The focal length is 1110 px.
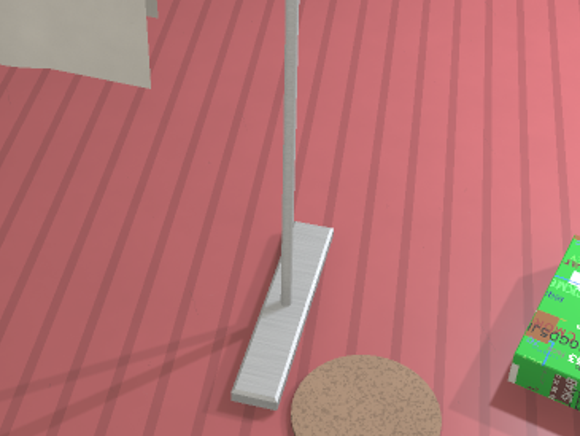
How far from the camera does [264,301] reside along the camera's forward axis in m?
0.755

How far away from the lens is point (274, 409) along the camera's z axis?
70.1 cm

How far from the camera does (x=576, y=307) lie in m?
0.731

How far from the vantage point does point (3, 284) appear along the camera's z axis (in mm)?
776

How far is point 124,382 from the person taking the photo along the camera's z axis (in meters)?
0.717

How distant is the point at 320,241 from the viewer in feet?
2.608

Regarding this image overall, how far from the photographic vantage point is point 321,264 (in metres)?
0.781
